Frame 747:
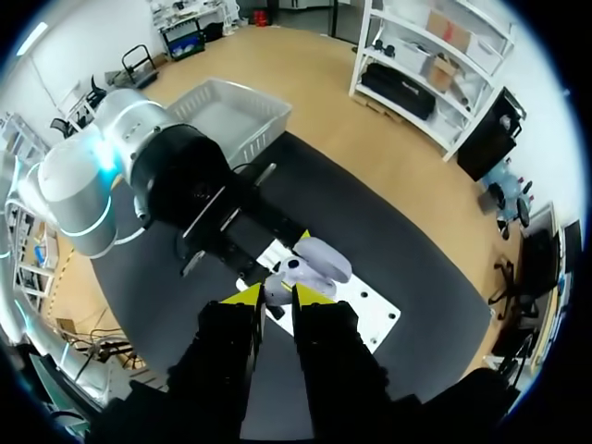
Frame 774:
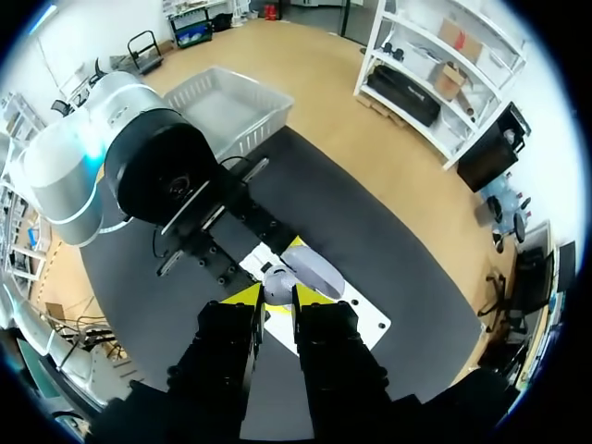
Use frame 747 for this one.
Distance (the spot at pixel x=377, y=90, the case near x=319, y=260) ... 76.9 inches
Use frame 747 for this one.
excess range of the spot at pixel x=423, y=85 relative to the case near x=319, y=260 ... 43.7 inches
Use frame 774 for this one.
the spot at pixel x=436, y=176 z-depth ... 52.2 inches
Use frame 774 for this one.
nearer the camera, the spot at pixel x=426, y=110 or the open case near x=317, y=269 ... the open case near x=317, y=269
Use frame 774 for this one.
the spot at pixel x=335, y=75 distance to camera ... 67.4 inches
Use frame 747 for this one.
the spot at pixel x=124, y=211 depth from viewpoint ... 15.7 inches
